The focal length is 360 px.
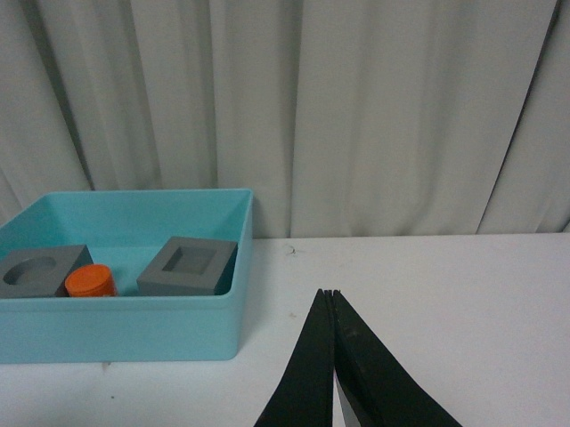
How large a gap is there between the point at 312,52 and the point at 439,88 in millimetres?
185

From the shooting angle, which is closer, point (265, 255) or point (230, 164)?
point (230, 164)

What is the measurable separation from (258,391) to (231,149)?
318mm

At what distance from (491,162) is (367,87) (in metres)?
0.222

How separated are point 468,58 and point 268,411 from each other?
0.509 meters

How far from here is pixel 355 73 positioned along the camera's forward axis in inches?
17.64

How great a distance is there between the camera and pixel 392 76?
465 millimetres

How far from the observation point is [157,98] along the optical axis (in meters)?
0.468

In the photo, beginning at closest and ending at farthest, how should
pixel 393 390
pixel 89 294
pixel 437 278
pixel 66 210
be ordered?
pixel 393 390 < pixel 89 294 < pixel 437 278 < pixel 66 210

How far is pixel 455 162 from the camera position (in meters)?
0.525

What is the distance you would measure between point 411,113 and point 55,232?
0.567 metres

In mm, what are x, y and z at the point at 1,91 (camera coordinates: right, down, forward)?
(-372, -166, 460)

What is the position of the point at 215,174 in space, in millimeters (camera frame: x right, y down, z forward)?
(-107, -66, 547)

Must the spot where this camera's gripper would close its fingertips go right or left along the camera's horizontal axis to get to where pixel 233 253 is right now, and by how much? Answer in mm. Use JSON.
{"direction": "left", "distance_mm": 71}

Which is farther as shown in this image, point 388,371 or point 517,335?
point 517,335

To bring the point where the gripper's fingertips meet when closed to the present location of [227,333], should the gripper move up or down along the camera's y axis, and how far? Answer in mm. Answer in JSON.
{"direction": "down", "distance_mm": 97}

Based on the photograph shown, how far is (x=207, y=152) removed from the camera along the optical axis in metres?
0.525

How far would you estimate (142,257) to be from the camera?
1.841 feet

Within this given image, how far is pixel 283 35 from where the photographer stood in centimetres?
43.8

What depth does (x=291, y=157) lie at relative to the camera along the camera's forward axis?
0.527m

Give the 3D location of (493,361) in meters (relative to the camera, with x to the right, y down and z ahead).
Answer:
(0.234, 0.162, 0.395)

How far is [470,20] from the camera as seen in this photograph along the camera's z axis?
0.425 meters

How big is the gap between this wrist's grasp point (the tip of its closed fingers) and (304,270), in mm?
435

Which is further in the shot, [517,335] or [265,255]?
[265,255]

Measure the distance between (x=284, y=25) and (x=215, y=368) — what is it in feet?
1.353

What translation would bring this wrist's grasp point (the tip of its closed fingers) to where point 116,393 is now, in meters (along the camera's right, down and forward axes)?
(-0.183, 0.160, 0.263)

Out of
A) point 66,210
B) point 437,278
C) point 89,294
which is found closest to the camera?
point 89,294
